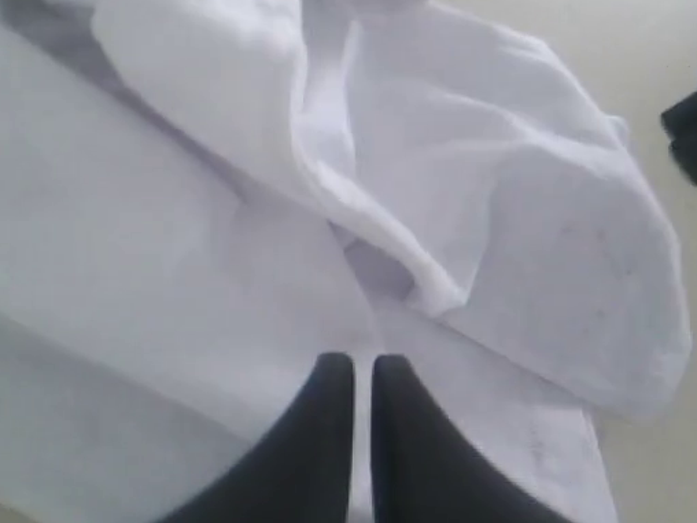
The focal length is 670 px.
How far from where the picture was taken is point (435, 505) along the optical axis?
7.5 cm

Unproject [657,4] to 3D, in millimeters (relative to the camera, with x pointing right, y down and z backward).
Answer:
(143, -119, -308)

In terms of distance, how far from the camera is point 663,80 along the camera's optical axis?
30.2 centimetres

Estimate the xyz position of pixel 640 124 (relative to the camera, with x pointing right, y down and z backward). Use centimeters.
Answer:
(12.8, -6.0, -29.3)

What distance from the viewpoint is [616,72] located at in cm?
29.2

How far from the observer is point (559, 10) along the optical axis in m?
0.285

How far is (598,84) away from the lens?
28.7cm

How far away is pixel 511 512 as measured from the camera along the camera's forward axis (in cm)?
7.2

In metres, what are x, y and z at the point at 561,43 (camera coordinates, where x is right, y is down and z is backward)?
(0.090, -0.092, -0.282)

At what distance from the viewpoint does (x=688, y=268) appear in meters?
0.289

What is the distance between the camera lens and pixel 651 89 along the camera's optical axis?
0.299 metres

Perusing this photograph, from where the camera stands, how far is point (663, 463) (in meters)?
0.266
